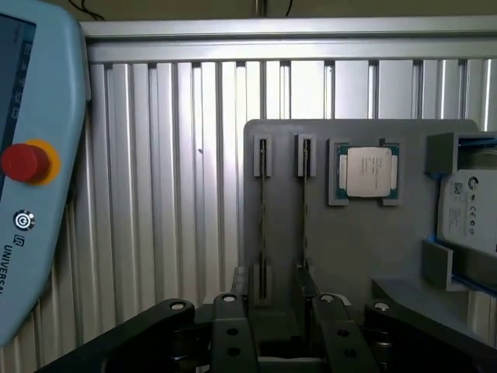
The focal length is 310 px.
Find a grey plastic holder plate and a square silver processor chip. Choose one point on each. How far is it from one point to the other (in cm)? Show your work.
Grey plastic holder plate: at (361, 241), depth ≈ 27.6 cm
Square silver processor chip: at (368, 179), depth ≈ 25.8 cm
Offset in the image plane ≈ 5.6 cm
Depth offset = 27.6 − 25.8 = 1.8 cm
Total distance = √(offset in the image plane² + depth offset²) = √(5.6² + 1.8²) = 5.9 cm
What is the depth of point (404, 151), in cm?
25.9
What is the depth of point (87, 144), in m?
0.281
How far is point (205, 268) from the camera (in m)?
0.289
